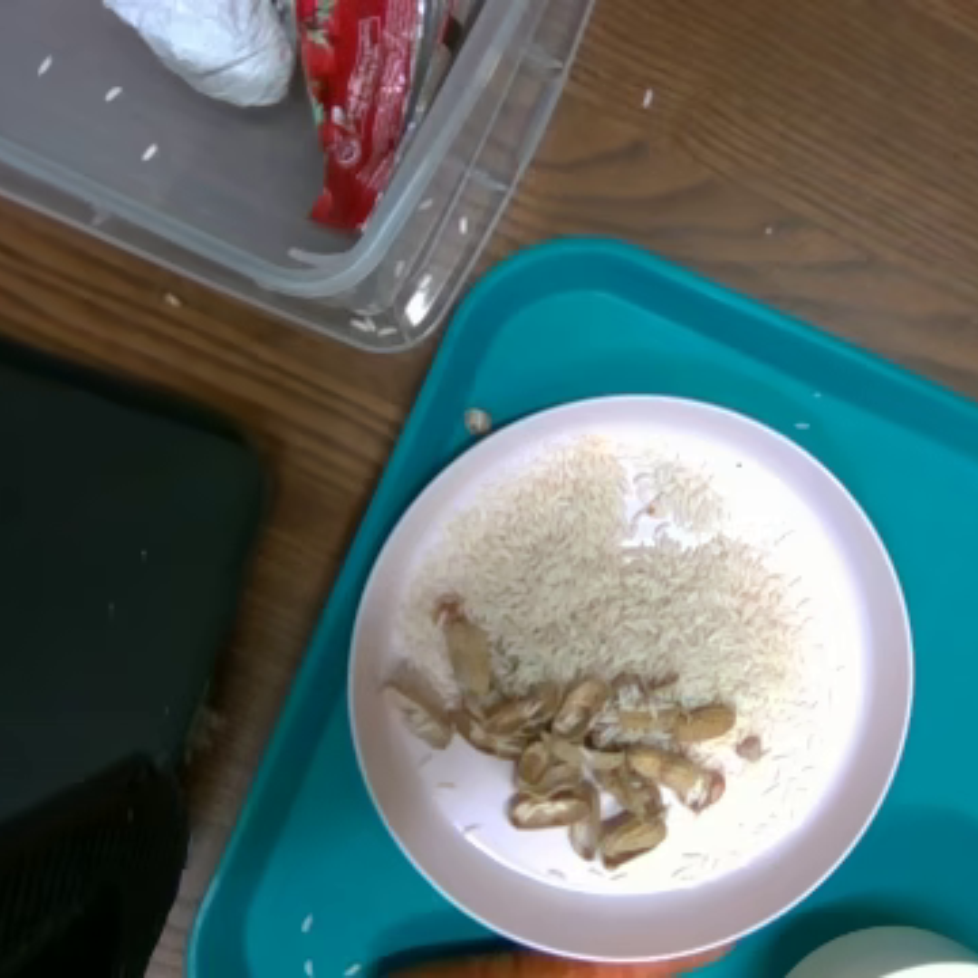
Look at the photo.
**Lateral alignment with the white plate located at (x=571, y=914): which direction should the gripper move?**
left

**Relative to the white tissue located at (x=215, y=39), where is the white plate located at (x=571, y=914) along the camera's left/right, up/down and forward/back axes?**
right by 10.0 cm, then down by 27.2 cm, then forward by 4.4 cm

